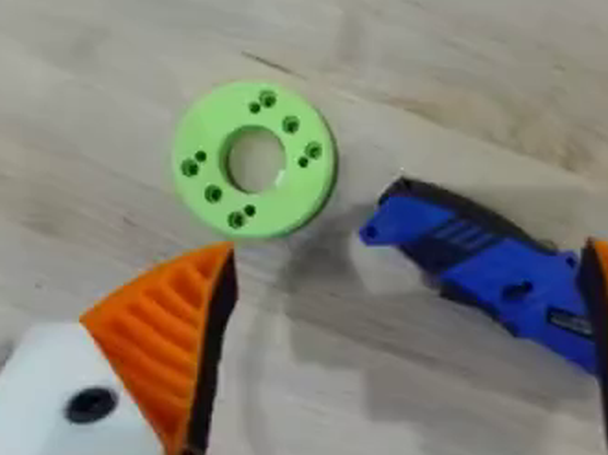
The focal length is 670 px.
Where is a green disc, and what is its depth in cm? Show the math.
Position in the image: (247, 105)
Edges: (197, 103), (310, 217)
Apparent span = √((310 - 197)² + (217 - 103)²) = 161 px
Physical span ≈ 8.9 cm
Depth = focal length · physical span / apparent span = 670 · 8.9 / 161 = 37.0 cm
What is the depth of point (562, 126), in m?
0.40
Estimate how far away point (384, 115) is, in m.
0.40
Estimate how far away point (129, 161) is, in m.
0.39
